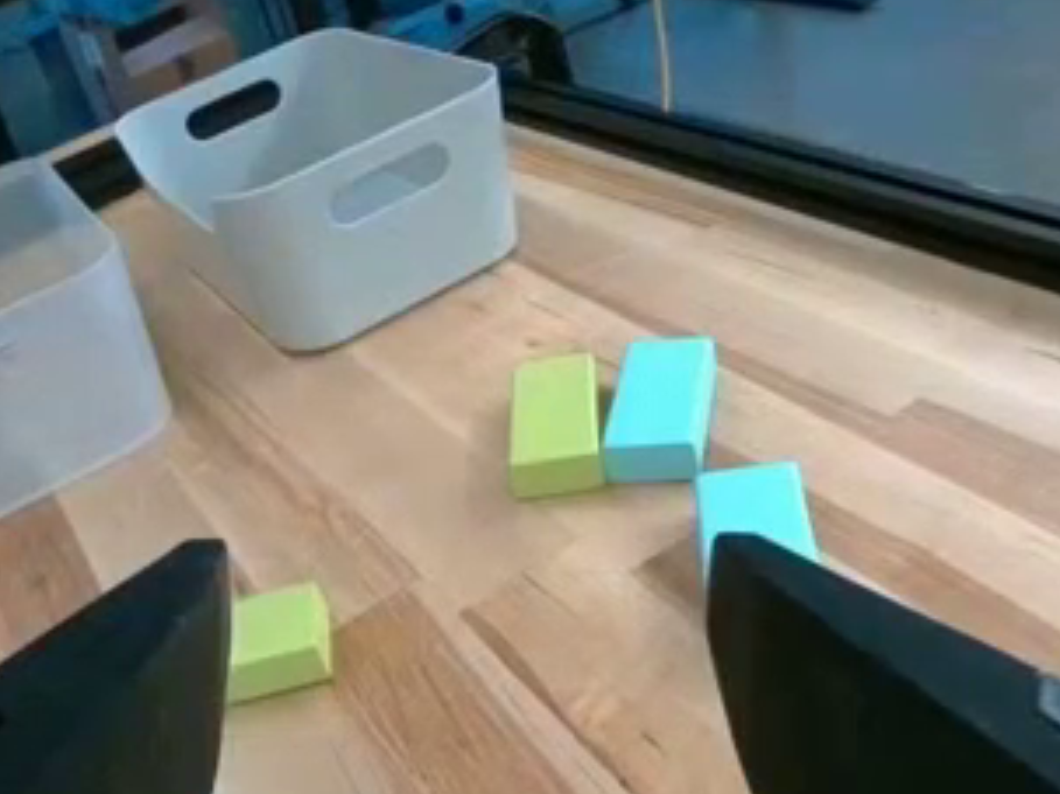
Quick one: depth of the long green block near (550, 397)?
(A) 75.5 cm
(B) 277.7 cm
(C) 144.8 cm
(D) 39.4 cm
(D) 39.4 cm
From the camera, how far is the small green cube near (278, 624)?
(A) 33.8 cm
(B) 49.0 cm
(A) 33.8 cm
Would you mind estimating how wide the long green block near (550, 397) is?
(A) 7.6 cm
(B) 12.4 cm
(C) 2.9 cm
(D) 4.7 cm
(C) 2.9 cm
